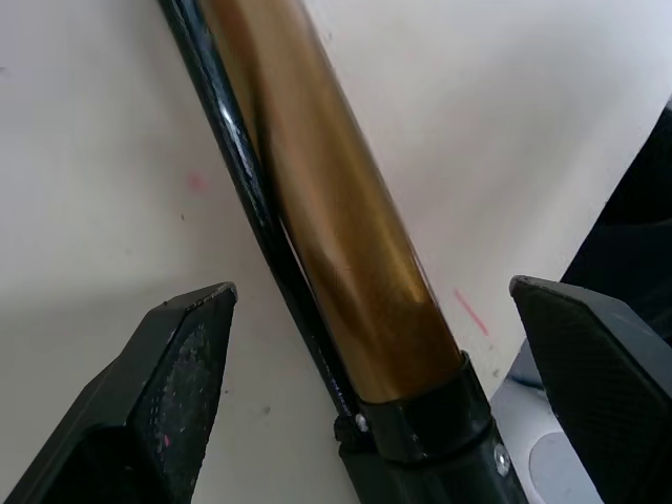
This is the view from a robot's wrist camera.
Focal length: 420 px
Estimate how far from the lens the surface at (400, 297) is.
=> approximately 0.087 metres
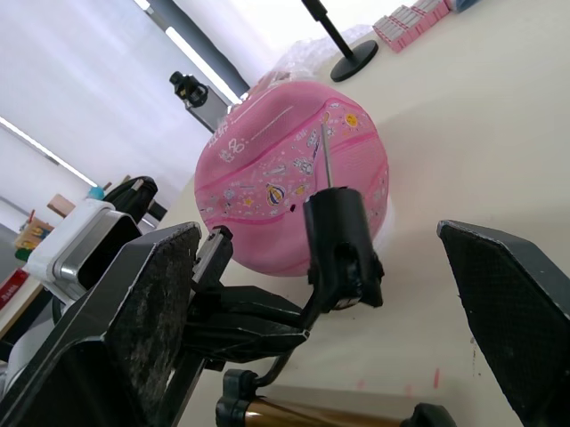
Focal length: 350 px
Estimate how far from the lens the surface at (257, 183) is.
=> approximately 0.318 metres
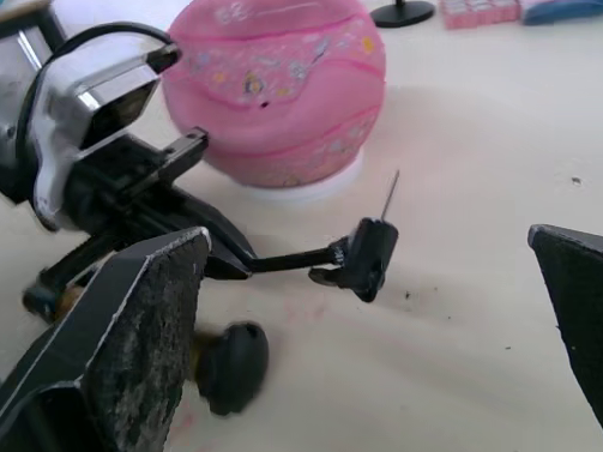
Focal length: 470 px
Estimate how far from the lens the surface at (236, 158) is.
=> approximately 0.333 metres
